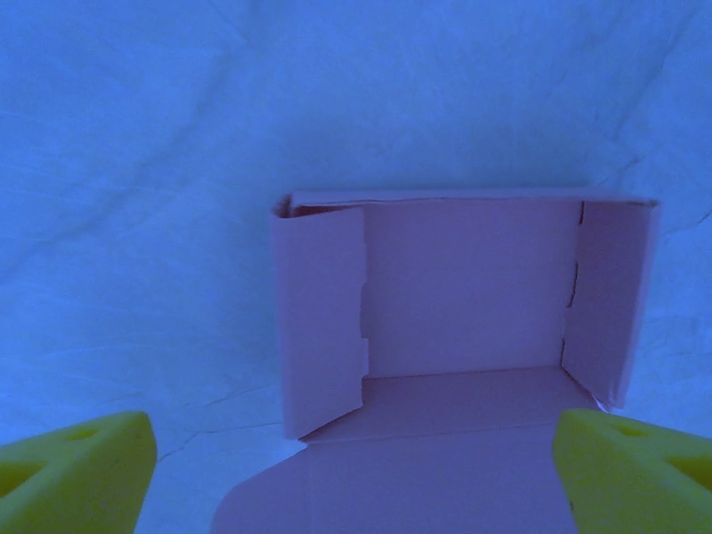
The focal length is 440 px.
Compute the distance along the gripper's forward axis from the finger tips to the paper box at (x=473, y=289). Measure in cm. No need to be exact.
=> Approx. 13 cm.
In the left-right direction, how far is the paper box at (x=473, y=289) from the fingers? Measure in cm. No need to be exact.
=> 6 cm to the right.
